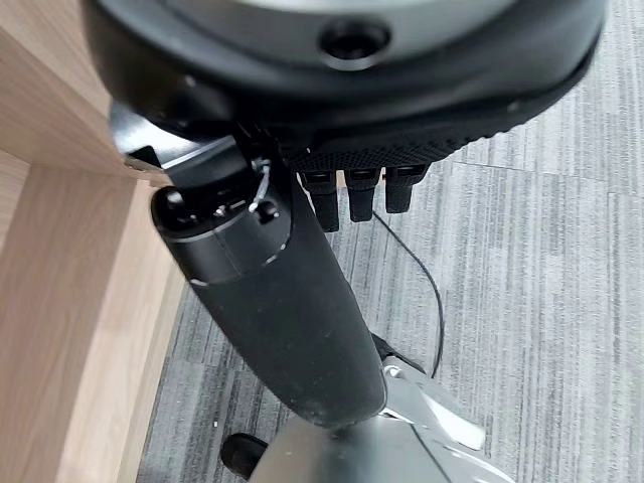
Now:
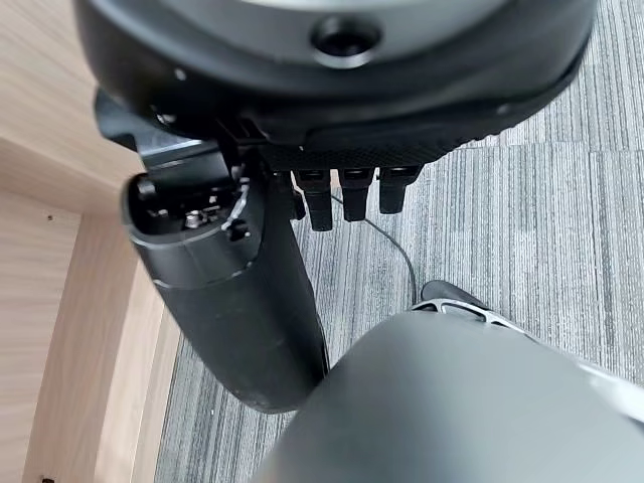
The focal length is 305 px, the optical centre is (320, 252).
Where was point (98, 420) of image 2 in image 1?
[57, 436]
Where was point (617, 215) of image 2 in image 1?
[626, 251]
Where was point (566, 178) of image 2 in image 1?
[589, 212]
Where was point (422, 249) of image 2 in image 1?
[461, 260]
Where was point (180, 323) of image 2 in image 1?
on the gripper
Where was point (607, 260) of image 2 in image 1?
[617, 289]
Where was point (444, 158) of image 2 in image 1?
[486, 174]
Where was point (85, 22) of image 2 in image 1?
on the gripper
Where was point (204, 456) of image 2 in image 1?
[203, 474]
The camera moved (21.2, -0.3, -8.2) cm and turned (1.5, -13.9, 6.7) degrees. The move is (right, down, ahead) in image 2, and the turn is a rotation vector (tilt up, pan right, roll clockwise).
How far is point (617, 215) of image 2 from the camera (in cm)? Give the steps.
Match in image 1: (626, 251)
Lens distortion: small
With the camera's turn undone = (626, 251) rotated by (-1.5, 13.9, -6.7) degrees = (824, 206)
Shift in x = 824 - 617 = 207 px
Pixels from centre = 824 - 320 = 504 px
Depth = (focal length * move right - pixels from centre * move ahead) / shift = (305 * 21.2 - 504 * (-8.2)) / 207 = (6466 - (-4132.8)) / 207 = 10598.8 / 207 = 51.2 cm
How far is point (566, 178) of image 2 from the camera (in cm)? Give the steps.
Match in image 1: (589, 212)
Lens distortion: small
With the camera's turn undone = (589, 212) rotated by (-1.5, 13.9, -6.7) degrees = (749, 163)
Shift in x = 749 - 566 = 183 px
Pixels from centre = 749 - 320 = 429 px
Depth = (focal length * move right - pixels from centre * move ahead) / shift = (305 * 21.2 - 429 * (-8.2)) / 183 = (6466 - (-3517.8)) / 183 = 9983.8 / 183 = 54.6 cm
